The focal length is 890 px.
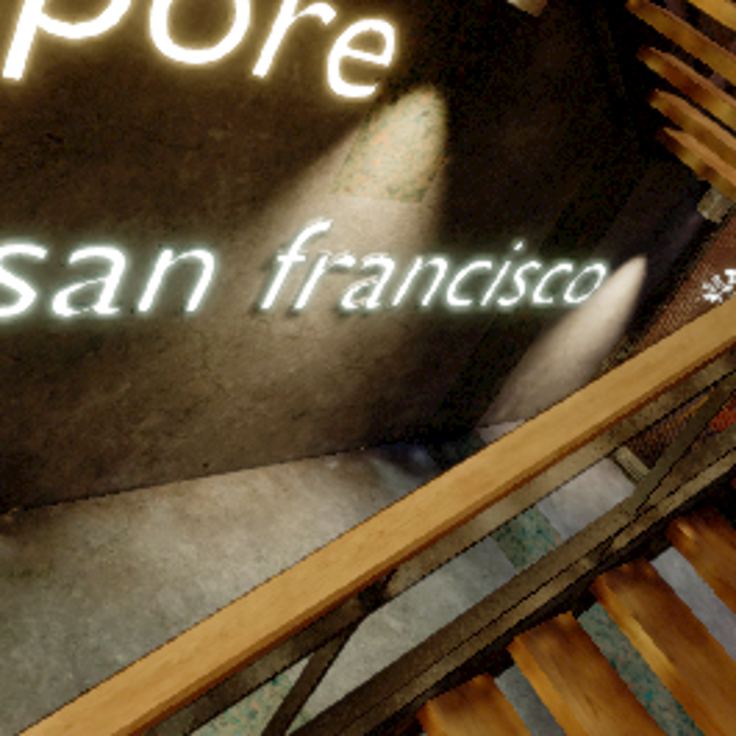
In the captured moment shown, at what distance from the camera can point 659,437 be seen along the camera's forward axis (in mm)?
6545

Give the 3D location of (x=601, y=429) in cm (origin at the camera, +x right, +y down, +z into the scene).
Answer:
(48, 12, 177)

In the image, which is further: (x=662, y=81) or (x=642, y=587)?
(x=662, y=81)

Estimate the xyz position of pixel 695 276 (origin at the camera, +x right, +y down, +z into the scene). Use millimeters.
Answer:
(2275, -642, 5834)

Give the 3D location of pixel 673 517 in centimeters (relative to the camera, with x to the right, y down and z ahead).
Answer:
(94, 44, 267)

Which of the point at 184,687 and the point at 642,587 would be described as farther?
the point at 642,587

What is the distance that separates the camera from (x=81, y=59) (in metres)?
2.51

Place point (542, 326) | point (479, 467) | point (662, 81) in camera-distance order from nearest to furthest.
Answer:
1. point (479, 467)
2. point (662, 81)
3. point (542, 326)

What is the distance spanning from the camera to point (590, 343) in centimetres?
564

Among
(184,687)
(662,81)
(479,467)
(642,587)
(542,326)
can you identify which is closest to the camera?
(184,687)

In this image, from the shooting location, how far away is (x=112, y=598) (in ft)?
12.1

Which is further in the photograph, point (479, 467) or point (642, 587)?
point (642, 587)

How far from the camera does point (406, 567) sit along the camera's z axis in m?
1.85

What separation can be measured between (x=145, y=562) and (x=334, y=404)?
1.14 meters

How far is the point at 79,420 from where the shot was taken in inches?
142

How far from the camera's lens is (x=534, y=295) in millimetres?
4771

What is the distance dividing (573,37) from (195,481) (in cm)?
260

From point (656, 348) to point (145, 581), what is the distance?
8.48 ft

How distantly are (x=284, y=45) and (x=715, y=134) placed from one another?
1.85m

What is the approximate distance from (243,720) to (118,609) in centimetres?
63

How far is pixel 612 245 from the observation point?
4.89m

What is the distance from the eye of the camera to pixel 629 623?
8.29 ft

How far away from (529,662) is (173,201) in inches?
71.9
